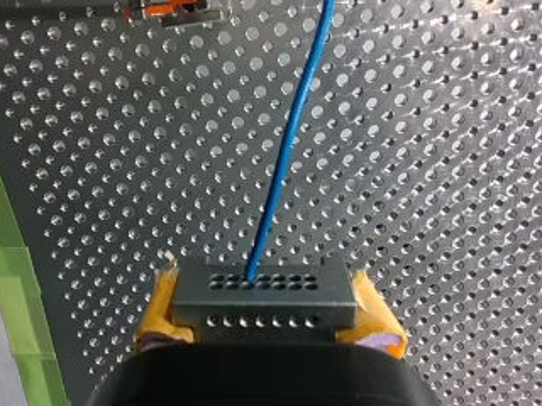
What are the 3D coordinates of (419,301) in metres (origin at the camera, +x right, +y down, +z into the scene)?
(0.125, 0.084, 0.434)

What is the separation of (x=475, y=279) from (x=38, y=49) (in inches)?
15.08

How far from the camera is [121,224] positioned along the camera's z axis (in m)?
0.414

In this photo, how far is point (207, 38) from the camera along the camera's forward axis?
362 mm

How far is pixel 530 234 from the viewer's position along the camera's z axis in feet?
1.349

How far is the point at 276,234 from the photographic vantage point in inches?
16.33

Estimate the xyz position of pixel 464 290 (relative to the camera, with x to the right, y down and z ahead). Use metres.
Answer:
(0.162, 0.073, 0.430)

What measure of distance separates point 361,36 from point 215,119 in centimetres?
11.9

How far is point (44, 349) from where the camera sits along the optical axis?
1.504 ft

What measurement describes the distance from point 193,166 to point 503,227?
249mm

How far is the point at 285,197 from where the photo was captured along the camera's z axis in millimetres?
403

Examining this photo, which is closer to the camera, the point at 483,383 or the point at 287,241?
the point at 287,241

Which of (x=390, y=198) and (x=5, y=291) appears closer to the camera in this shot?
(x=390, y=198)

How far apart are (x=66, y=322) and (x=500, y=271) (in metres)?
0.374

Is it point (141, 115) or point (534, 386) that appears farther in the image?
point (534, 386)

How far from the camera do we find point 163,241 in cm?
41.8

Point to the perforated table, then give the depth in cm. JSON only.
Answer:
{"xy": [444, 170], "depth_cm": 39.4}

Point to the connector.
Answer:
[265, 286]

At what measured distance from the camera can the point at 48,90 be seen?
37.7 centimetres
